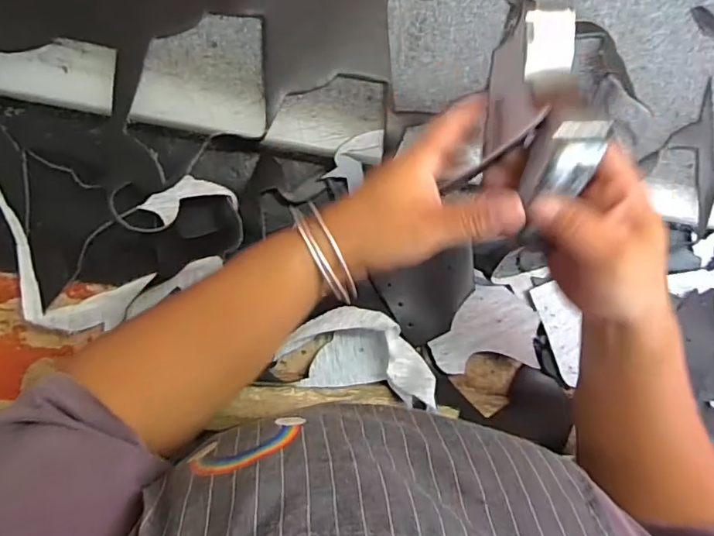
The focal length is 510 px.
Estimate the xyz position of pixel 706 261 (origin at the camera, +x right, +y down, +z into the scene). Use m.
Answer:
(0.360, -0.007, 0.527)

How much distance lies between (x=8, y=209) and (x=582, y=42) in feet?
1.669

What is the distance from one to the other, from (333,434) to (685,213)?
41.3 cm

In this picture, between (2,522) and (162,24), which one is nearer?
(2,522)

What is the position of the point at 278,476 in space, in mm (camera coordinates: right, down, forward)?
(-36, 97, 237)

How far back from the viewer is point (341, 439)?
0.872 feet

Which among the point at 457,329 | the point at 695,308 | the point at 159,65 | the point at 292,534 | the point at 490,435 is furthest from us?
the point at 695,308

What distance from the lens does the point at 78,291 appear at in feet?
1.352

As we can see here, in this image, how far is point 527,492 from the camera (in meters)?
0.262

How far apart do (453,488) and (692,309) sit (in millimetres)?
387

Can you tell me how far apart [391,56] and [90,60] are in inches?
9.34

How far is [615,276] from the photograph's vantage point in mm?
304

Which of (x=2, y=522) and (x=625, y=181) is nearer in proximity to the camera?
(x=2, y=522)

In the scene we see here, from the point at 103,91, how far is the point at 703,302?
1.907 ft

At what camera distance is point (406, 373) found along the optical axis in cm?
44.5

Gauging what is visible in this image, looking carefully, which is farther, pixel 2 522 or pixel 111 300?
pixel 111 300

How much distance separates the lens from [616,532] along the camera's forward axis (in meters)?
0.252

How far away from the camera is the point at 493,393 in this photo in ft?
1.566

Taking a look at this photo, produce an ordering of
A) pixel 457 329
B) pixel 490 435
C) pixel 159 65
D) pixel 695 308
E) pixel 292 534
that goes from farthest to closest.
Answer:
1. pixel 695 308
2. pixel 457 329
3. pixel 159 65
4. pixel 490 435
5. pixel 292 534

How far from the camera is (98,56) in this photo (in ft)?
1.294

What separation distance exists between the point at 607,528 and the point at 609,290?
0.442 feet

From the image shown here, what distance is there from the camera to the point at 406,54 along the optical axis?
435 millimetres

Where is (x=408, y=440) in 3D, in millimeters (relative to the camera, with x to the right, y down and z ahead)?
(29, 96, 286)
